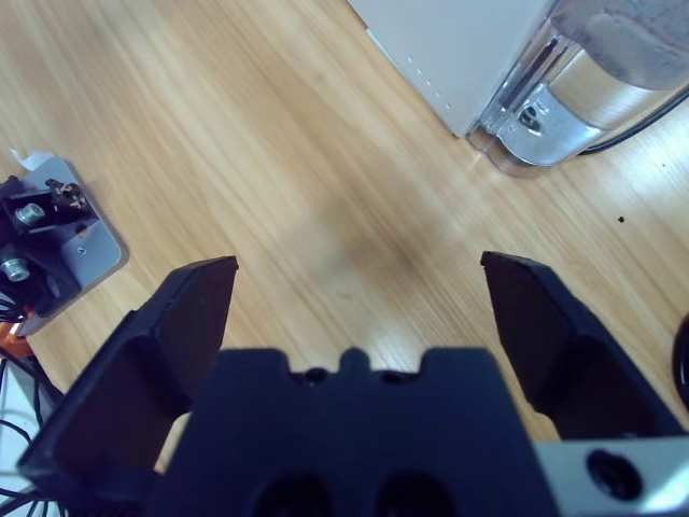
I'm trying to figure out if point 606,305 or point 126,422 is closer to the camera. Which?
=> Point 126,422
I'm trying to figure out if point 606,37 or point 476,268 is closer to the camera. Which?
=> Point 606,37
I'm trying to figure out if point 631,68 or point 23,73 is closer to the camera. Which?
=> Point 631,68
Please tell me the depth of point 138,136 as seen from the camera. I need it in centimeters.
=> About 26.3 centimetres
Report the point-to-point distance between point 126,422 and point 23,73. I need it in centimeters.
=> About 38.3 centimetres
